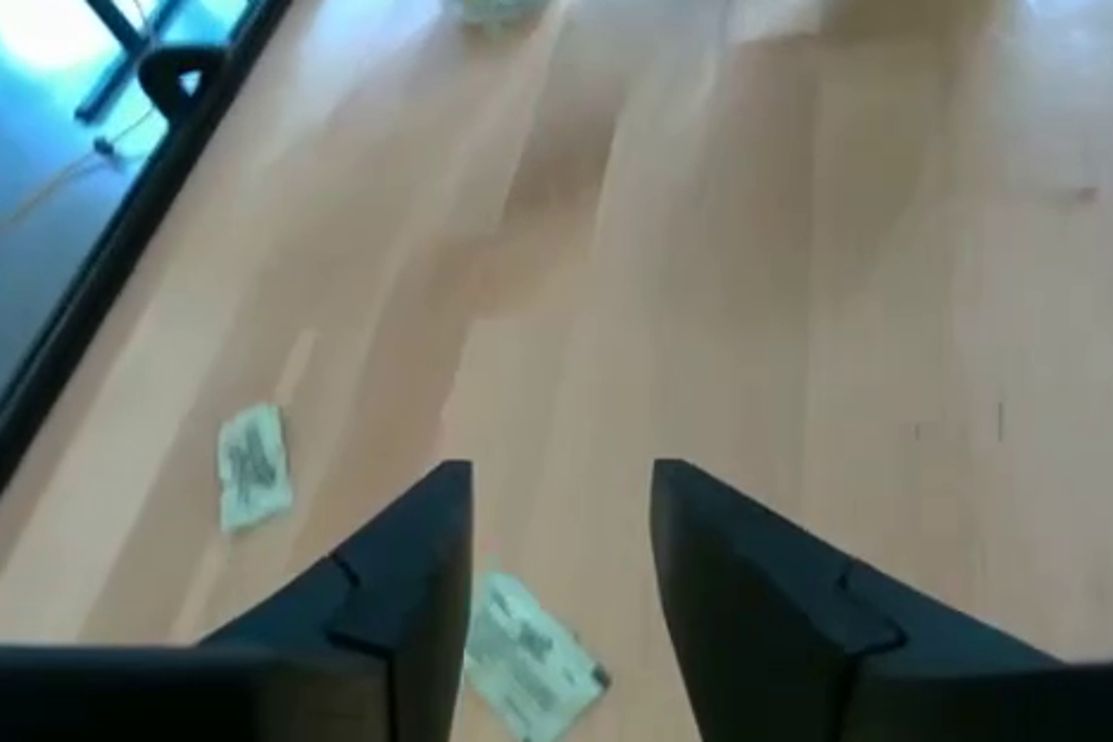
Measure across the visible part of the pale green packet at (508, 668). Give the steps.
Actual size ≈ 3.6 cm
Edge pixels: (480, 697), (558, 620)
Size in the image = √((558 − 480)² + (697 − 620)²) = 110 px
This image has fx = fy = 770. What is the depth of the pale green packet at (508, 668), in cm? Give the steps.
Distance = focal length × actual size ÷ size in the image = 770 × 3.6 ÷ 110 = 25.2 cm
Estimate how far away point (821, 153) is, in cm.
33.6
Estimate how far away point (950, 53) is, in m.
0.342
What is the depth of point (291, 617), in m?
0.062
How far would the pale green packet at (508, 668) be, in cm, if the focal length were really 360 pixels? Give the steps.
Distance = focal length × actual size ÷ size in the image = 360 × 3.6 ÷ 110 = 11.8 cm
